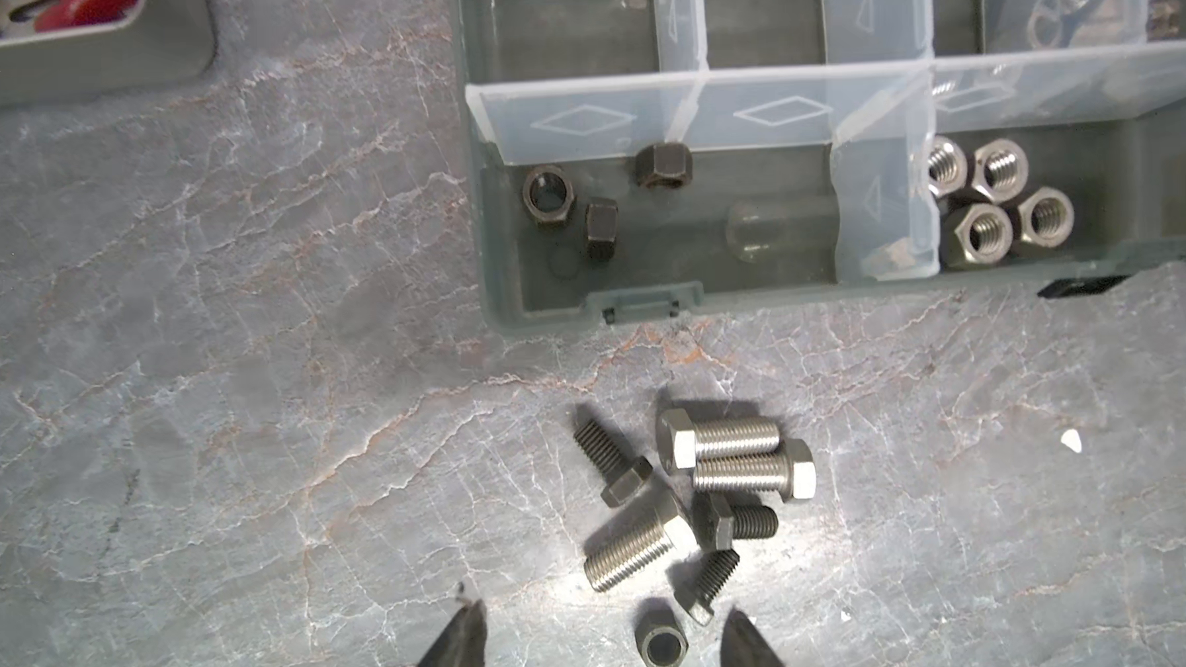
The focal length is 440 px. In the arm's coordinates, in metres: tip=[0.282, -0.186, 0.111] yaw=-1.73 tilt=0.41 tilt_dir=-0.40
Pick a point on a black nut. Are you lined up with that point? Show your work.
Black nut: pixel (663, 644)
Where the gripper would land: (575, 483)
Gap right in the image ≈ 0.038 m
Gap up in the image ≈ -0.067 m
Image right, in the arm's axes = (cos(yaw), sin(yaw)) = (cos(-1.73), sin(-1.73)) = (-0.159, -0.987)
Image up, in the arm's axes = (-sin(yaw), cos(yaw)) = (0.987, -0.159)
Move = gap right × image right + gap up × image up = 0.038 × (-0.159, -0.987) + (-0.067) × (0.987, -0.159) = (-0.072, -0.027) m
New position = tip + move = (0.282, -0.186) + (-0.072, -0.027) = (0.210, -0.213) m
Length of the move = √((-0.072)² + (-0.027)²) = 0.077 m
Lined up (within 0.02 m)? 0.077 ≥ 0.02, so no
